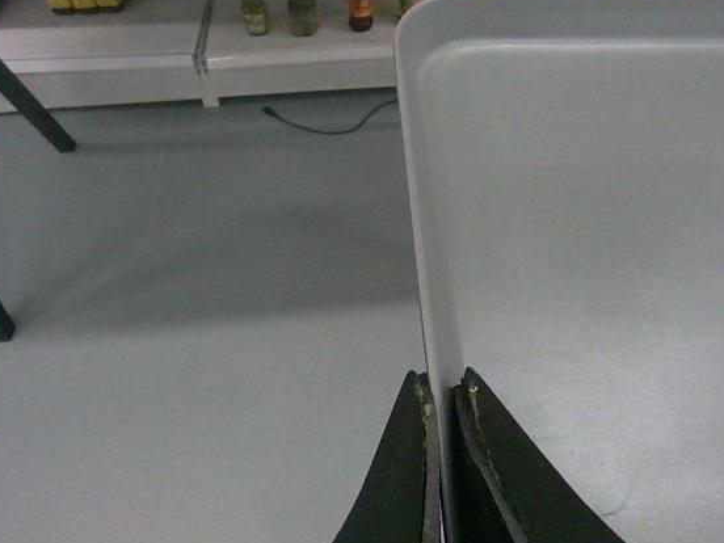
From the camera, how far is the thin tray located at (617, 232)? -> 13.0 cm
the spot at pixel (715, 529) further from lens than the spot at pixel (28, 316)
Reply YES or NO. -> NO
Is the camera more than 20 cm away from the spot at pixel (655, 463)? Reply YES or NO. -> NO
What's the depth of the spot at pixel (80, 299) in this frame? -> 107.2 cm
Which has the larger distance to the camera, the spot at pixel (13, 89) or the spot at pixel (600, 463)? -> The spot at pixel (13, 89)
What's the as-the-crow-flies distance from the thin tray located at (617, 232) to the spot at pixel (28, 316)? -> 116.5 cm
